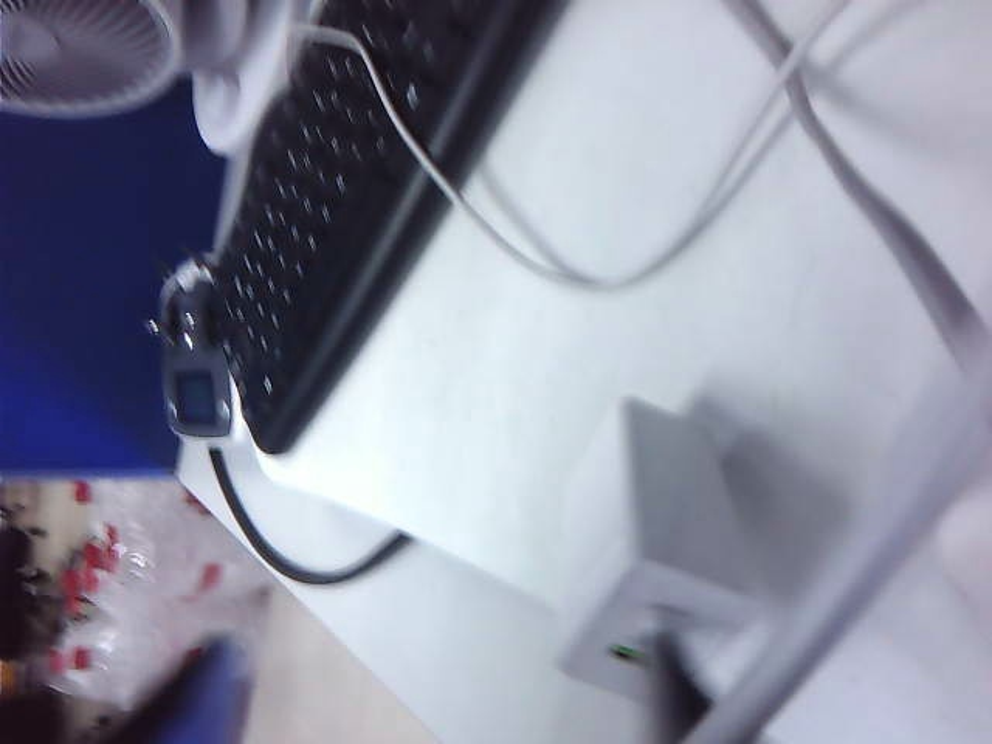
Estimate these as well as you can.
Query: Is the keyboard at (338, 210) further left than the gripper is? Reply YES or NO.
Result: YES
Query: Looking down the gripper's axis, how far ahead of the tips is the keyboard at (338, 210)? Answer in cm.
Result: 28
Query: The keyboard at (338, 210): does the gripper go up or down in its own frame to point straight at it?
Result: down
